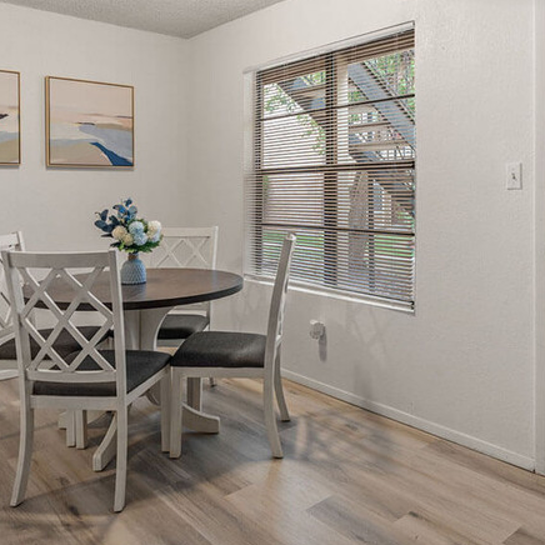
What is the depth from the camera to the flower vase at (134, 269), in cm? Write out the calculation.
Opposite edges: (133, 253), (133, 285)
Physical size across the view ≈ 16.0 cm
Apparent size = 285 − 253 = 32 px
Focal length ≈ 580 px
Distance from the camera = focal length × physical size / apparent size = 580 × 16.0 / 32 = 290.0 cm
